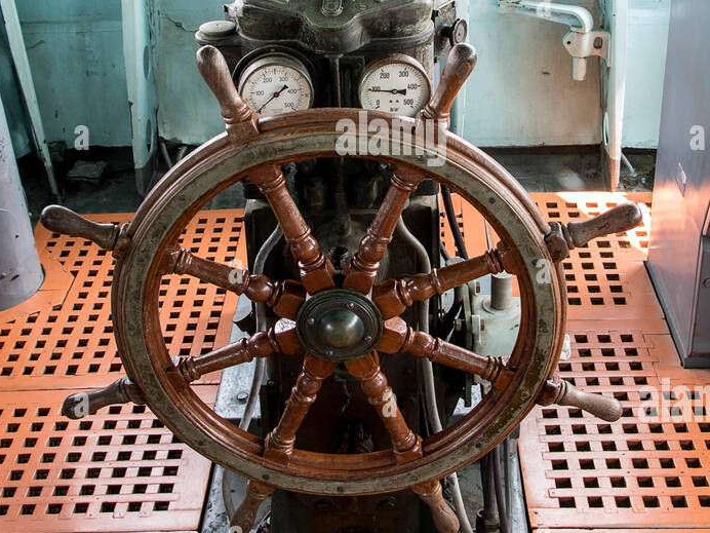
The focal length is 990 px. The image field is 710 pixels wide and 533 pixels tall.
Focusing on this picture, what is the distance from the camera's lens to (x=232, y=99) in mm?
1253

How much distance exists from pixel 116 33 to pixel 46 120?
1.49 ft

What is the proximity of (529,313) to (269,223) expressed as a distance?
1.73ft

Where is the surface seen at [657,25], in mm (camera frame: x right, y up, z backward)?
(1101, 876, -3506)

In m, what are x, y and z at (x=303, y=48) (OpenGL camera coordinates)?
(-0.08, 0.34, -1.51)

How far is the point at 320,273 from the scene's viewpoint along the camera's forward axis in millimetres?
1370

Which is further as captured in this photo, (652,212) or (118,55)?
(118,55)

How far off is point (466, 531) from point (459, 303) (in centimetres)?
47

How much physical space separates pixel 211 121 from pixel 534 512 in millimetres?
2181

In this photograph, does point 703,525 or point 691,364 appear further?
point 691,364

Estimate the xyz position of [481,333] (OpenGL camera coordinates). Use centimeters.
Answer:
(26, -14, -207)

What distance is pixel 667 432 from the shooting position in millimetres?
2216

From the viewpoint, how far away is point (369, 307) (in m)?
1.37

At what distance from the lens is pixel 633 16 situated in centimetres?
350

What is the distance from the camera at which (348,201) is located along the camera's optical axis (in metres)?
1.64

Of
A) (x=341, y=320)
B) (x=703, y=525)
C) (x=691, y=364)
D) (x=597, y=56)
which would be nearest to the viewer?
(x=341, y=320)

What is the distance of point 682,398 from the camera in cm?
232

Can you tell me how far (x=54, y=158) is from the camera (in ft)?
12.3

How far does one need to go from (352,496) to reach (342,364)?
292 mm

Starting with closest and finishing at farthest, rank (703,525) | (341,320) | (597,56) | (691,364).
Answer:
(341,320) < (703,525) < (691,364) < (597,56)

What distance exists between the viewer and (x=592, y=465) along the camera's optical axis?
2153mm

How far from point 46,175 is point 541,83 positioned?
1865mm

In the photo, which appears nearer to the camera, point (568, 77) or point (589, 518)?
point (589, 518)
